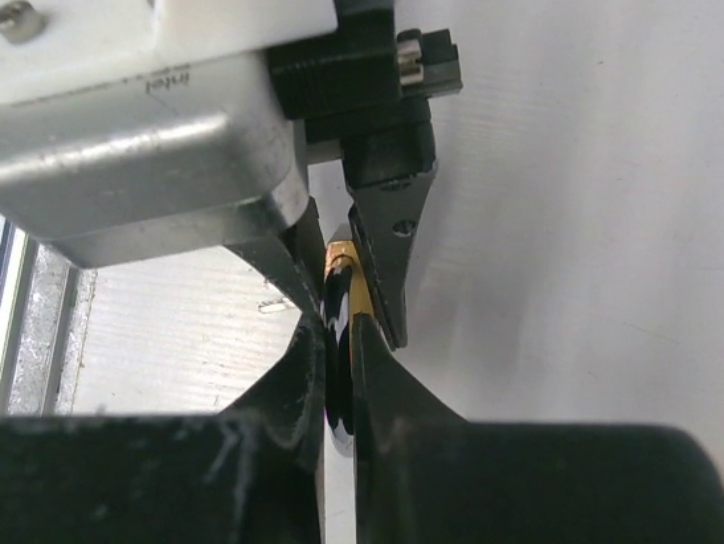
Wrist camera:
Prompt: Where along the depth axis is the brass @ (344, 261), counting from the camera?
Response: 16.7 cm.

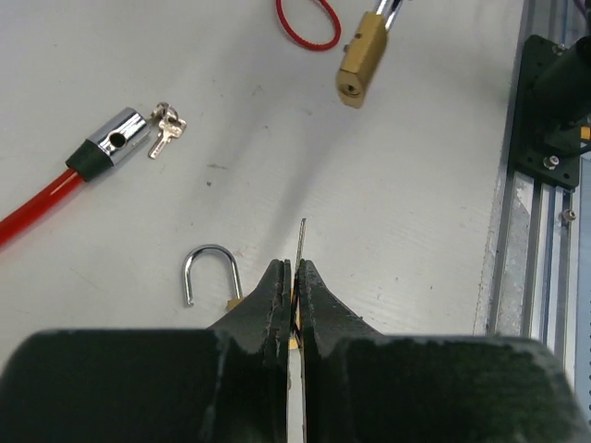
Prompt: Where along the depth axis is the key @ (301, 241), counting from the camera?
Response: 27.2 cm.

